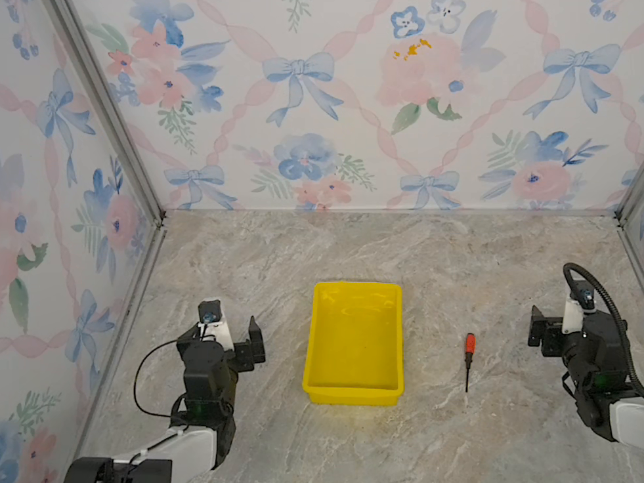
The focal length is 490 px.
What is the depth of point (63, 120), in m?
0.899
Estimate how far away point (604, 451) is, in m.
0.863
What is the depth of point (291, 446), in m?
0.869
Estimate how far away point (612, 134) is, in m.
1.085
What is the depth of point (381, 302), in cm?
104.7
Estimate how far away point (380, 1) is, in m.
0.882
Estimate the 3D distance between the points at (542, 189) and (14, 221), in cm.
108.5
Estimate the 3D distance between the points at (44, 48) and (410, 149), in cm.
72.1
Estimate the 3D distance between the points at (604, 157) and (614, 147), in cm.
2.8
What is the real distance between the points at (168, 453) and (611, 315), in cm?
56.2
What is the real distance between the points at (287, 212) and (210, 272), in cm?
24.5
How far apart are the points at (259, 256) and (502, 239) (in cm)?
57.7
